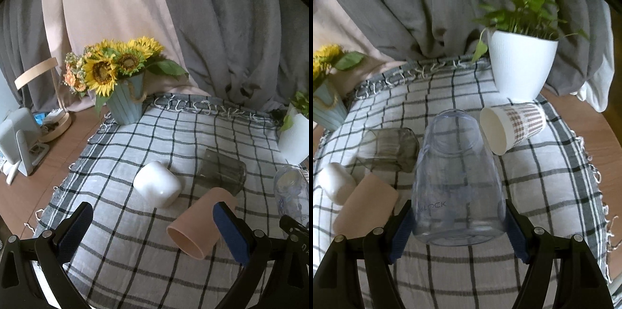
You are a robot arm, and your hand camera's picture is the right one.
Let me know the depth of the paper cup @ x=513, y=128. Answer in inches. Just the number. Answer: 7.3
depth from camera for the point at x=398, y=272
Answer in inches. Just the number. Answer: 5.7
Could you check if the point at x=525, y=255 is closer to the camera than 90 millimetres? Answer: yes
